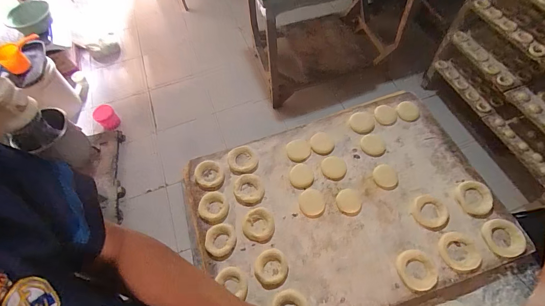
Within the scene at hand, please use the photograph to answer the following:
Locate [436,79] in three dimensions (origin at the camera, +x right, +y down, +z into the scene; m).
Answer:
(1.068, -0.480, 1.914)

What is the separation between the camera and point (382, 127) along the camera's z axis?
2.342ft

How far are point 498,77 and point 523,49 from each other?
0.154 meters

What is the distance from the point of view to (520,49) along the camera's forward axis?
1.376m

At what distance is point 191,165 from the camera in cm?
70.0

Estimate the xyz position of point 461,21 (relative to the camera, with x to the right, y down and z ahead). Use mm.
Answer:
(1048, -731, 1635)

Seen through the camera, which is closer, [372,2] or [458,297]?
[458,297]

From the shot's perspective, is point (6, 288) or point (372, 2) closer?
point (6, 288)

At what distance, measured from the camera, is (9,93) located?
3.892 feet

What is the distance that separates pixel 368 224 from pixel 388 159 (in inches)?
6.44

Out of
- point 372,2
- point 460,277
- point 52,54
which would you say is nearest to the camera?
point 460,277

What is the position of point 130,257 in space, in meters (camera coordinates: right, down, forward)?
(-0.202, 0.149, 0.417)

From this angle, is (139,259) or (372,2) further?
(372,2)

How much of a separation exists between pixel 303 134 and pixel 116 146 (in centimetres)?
156.4

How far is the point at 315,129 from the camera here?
719 millimetres

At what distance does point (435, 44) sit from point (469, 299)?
6.350ft

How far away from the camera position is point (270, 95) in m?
2.029

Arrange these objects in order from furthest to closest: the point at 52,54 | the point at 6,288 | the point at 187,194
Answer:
the point at 52,54 → the point at 187,194 → the point at 6,288

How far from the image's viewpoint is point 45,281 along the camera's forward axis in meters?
0.248

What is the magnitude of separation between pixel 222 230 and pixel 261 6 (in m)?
1.147

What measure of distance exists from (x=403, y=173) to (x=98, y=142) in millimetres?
1772

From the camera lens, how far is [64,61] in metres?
2.019

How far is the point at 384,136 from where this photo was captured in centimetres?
70.0
